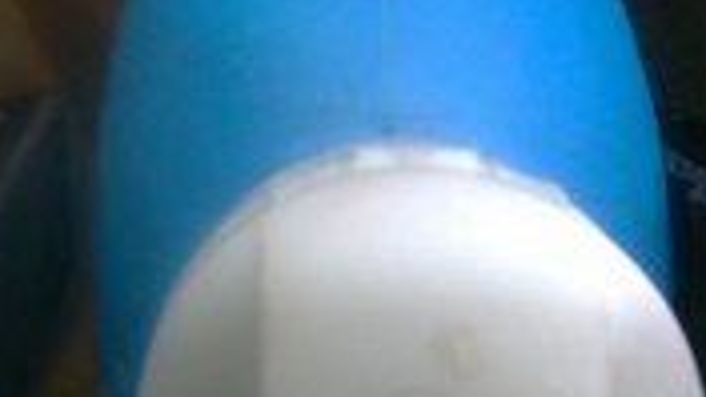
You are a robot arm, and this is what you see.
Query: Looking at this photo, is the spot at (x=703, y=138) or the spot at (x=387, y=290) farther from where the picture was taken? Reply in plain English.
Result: Of the spot at (x=703, y=138) and the spot at (x=387, y=290), the one farther from the camera is the spot at (x=703, y=138).
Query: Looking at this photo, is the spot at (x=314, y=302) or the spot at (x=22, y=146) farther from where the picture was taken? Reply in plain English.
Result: Of the spot at (x=314, y=302) and the spot at (x=22, y=146), the one farther from the camera is the spot at (x=22, y=146).
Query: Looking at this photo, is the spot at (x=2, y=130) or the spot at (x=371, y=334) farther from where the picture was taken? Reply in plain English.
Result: Of the spot at (x=2, y=130) and the spot at (x=371, y=334), the one farther from the camera is the spot at (x=2, y=130).
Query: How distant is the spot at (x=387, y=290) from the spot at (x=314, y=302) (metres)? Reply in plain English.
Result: The distance of the spot at (x=314, y=302) from the spot at (x=387, y=290) is about 0.005 metres.
